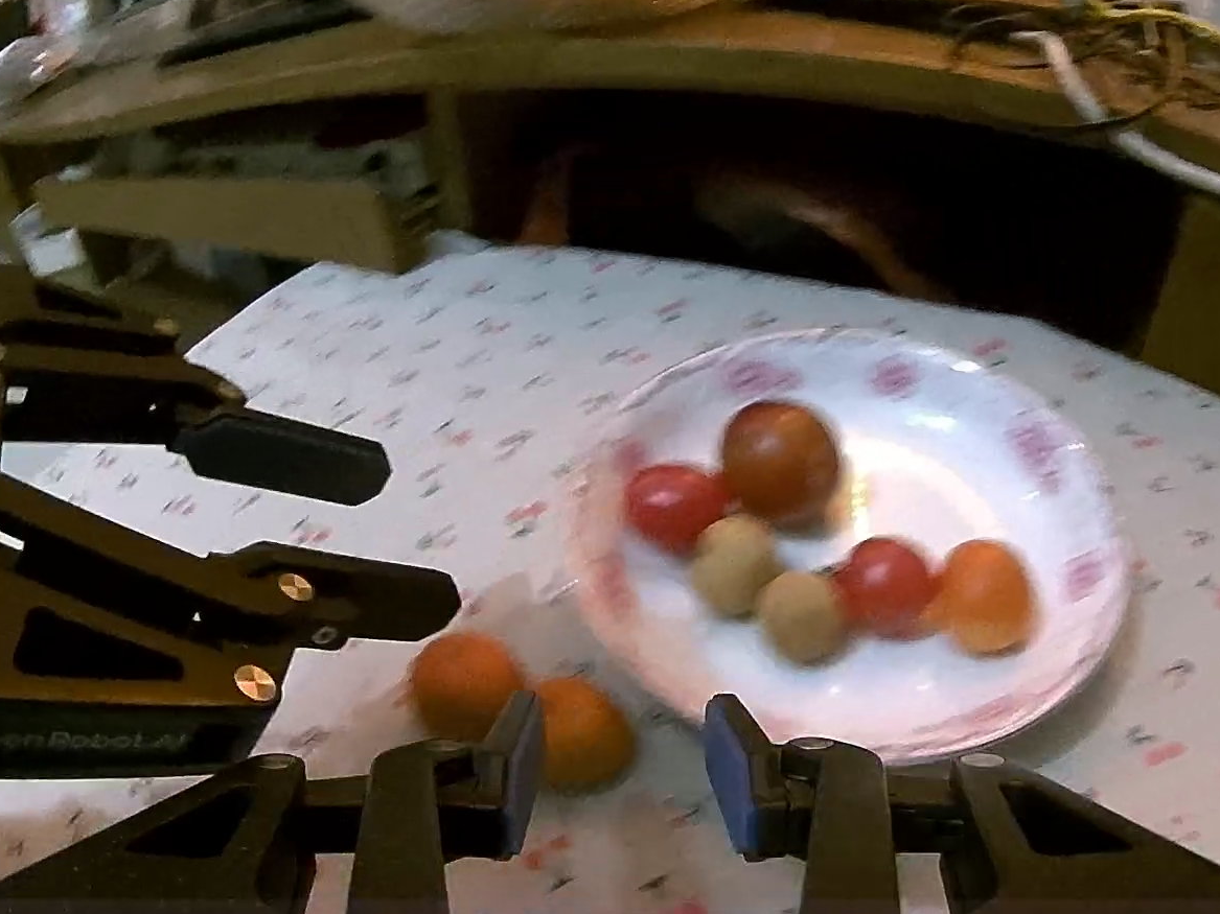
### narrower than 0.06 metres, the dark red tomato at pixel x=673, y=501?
Yep

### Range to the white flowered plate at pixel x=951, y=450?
Maybe 0.271 metres.

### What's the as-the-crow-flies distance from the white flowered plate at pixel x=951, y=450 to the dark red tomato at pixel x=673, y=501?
Roughly 0.113 metres.

